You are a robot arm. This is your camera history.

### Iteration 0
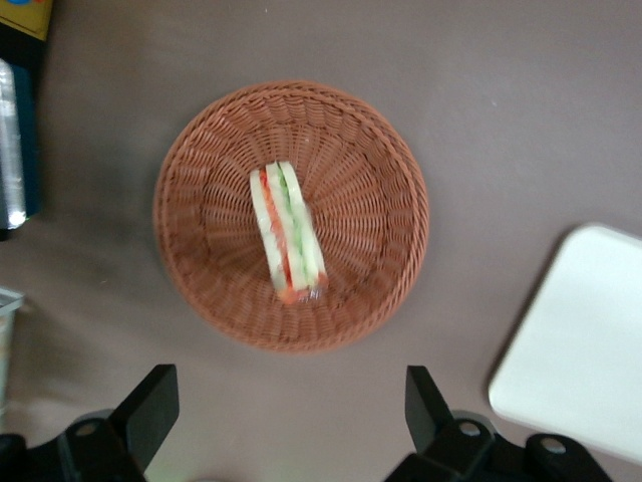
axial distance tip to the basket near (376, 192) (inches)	12

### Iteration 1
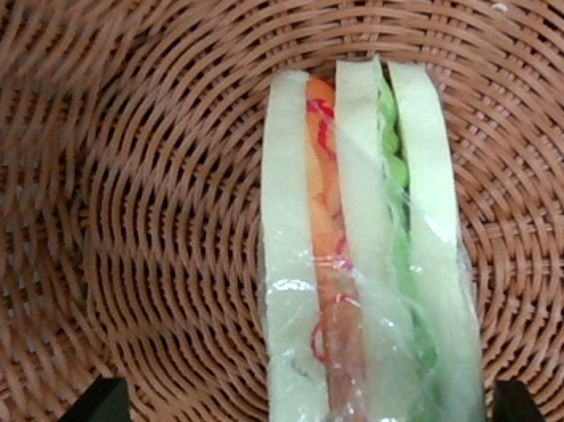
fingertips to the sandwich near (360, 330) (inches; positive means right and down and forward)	(+0, -1, -1)
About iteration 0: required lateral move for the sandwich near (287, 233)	left

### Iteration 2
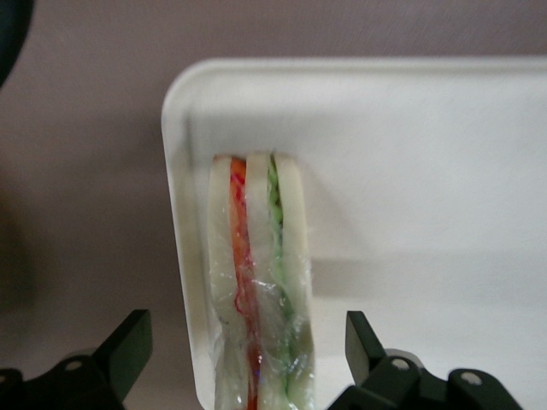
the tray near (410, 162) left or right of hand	right
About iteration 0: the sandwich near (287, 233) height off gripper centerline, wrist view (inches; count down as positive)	-1
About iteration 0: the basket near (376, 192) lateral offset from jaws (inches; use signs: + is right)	+3
